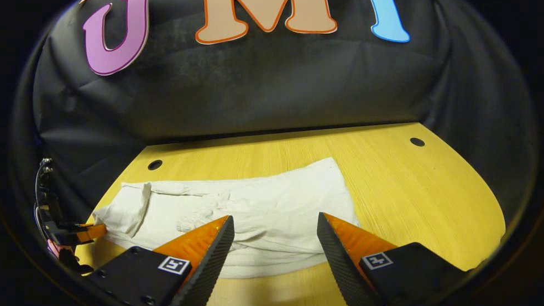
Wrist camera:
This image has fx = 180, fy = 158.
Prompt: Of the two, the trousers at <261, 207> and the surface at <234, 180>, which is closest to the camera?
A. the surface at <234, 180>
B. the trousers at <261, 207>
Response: B. the trousers at <261, 207>

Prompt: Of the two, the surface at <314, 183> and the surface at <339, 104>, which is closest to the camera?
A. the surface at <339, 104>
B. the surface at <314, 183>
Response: B. the surface at <314, 183>

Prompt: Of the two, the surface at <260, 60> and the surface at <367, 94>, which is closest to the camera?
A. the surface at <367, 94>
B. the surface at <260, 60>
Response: B. the surface at <260, 60>

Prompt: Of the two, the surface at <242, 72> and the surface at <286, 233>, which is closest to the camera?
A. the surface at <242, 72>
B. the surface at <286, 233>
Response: B. the surface at <286, 233>

